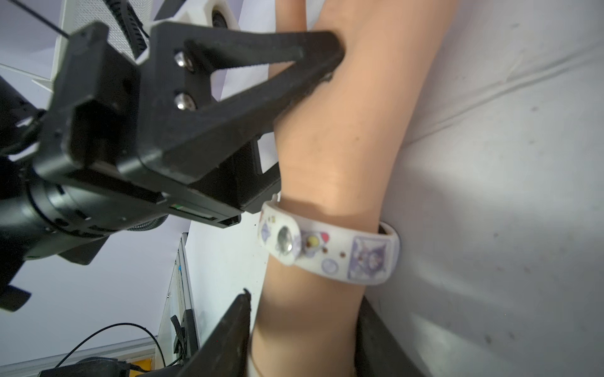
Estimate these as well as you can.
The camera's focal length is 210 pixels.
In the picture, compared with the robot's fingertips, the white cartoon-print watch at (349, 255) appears higher.
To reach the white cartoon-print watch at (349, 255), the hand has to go right.
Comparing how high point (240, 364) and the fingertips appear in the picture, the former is lower.
